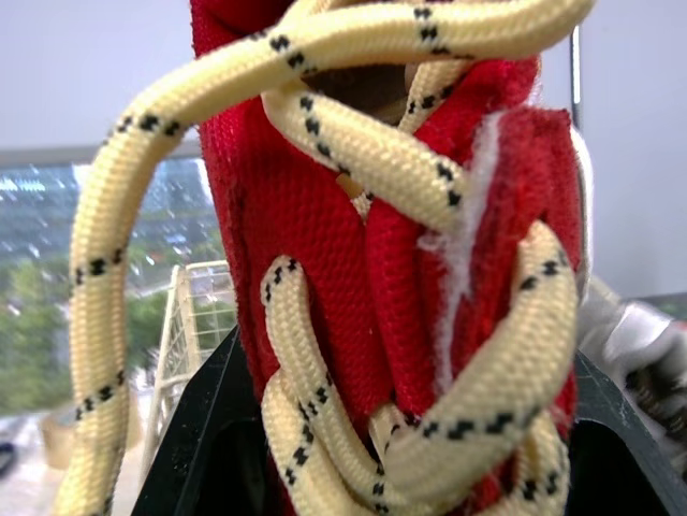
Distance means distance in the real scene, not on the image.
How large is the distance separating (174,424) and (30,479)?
0.512 meters

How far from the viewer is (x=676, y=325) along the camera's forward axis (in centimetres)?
18.2

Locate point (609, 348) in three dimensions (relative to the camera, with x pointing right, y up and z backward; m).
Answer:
(0.116, -0.039, -0.182)

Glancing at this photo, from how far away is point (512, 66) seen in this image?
55 millimetres

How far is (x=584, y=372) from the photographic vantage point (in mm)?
75

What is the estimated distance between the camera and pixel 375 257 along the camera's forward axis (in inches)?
2.17

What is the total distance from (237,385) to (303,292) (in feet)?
0.076

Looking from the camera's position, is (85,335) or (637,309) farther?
(637,309)

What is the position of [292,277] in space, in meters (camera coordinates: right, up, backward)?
(-0.007, -0.002, -0.058)

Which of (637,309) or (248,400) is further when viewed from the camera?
(637,309)

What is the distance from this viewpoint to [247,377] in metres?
0.070

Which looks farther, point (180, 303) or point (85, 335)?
point (180, 303)

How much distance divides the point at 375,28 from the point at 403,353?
4.1 cm

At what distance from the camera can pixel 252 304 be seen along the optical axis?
2.52 inches

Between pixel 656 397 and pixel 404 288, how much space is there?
187mm

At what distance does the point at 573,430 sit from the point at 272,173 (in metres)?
0.059

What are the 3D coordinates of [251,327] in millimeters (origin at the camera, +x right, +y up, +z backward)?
(-14, -10, -64)

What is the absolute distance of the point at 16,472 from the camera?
44.4cm

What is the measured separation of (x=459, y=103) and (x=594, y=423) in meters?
0.052

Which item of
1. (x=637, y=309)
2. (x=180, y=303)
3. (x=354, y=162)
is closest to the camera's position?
(x=354, y=162)

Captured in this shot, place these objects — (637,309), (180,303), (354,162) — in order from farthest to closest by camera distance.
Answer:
(180,303), (637,309), (354,162)

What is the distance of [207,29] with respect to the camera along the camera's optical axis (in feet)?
0.209

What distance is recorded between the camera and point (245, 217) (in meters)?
0.061
